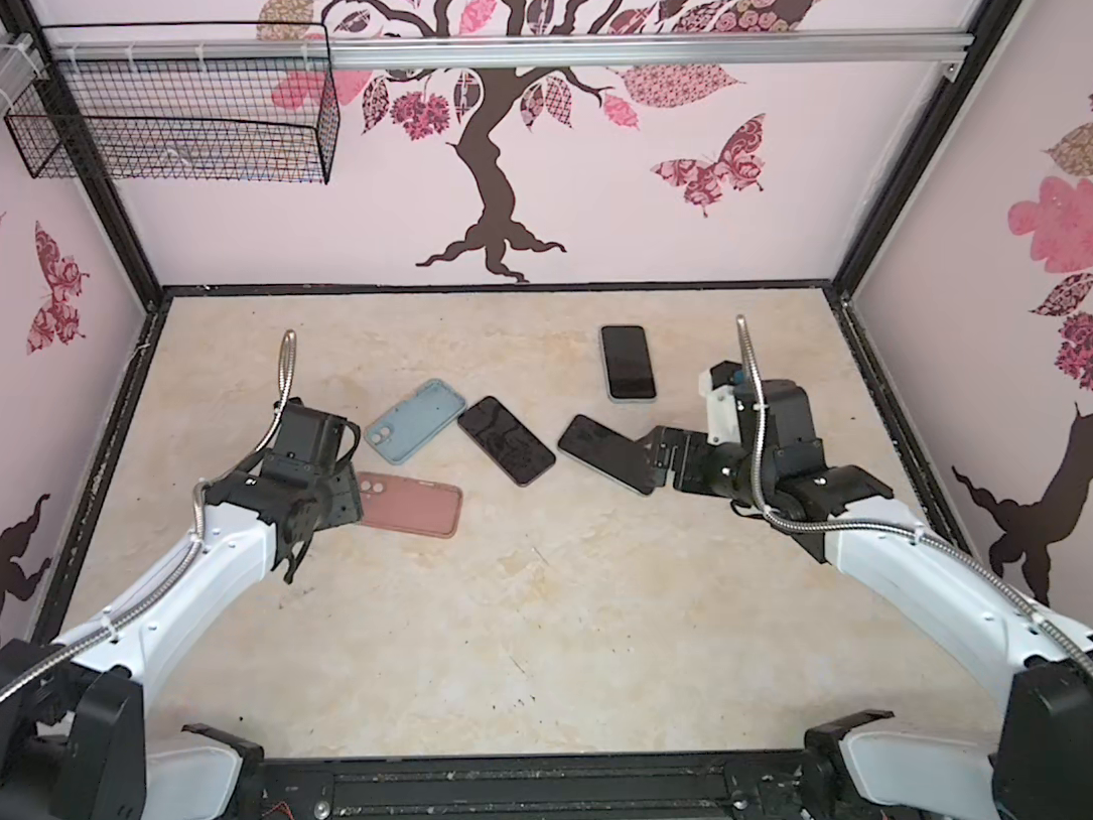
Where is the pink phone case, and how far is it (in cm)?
(628, 372), 114.0 cm
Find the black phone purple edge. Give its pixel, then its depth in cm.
(521, 463), 100.1 cm
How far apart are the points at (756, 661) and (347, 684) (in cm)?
47.9
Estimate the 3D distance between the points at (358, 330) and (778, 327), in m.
0.685
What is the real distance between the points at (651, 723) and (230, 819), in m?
0.445
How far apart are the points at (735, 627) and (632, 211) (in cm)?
64.5
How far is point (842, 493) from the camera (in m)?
0.615
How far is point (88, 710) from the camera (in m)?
0.411
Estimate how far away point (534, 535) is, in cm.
95.3
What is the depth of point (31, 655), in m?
0.431
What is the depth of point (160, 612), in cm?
48.5
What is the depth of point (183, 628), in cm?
50.8
